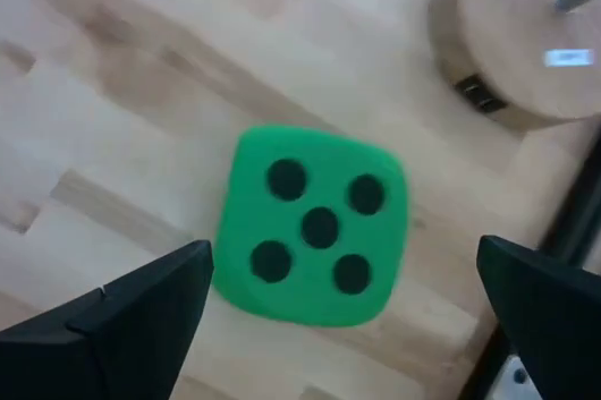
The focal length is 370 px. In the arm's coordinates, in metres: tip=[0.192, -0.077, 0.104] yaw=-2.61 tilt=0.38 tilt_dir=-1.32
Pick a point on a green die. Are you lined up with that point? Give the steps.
Green die: pixel (310, 244)
Going straight down, the gripper lands at: (334, 243)
Gap right in the image ≈ -0.010 m
Gap up in the image ≈ 0.000 m
Image right, in the arm's axes = (cos(yaw), sin(yaw)) = (cos(-2.61), sin(-2.61)) = (-0.862, -0.507)
Image up, in the arm's axes = (-sin(yaw), cos(yaw)) = (0.507, -0.862)
Move = gap right × image right + gap up × image up = -0.010 × (-0.862, -0.507) + 0.000 × (0.507, -0.862) = (0.009, 0.005) m
Target = tip + move = (0.192, -0.077) + (0.009, 0.005) = (0.201, -0.072) m
Length of the move = √(0.009² + 0.005²) = 0.010 m
Lined up (within 0.02 m)? 0.010 < 0.02, so yes
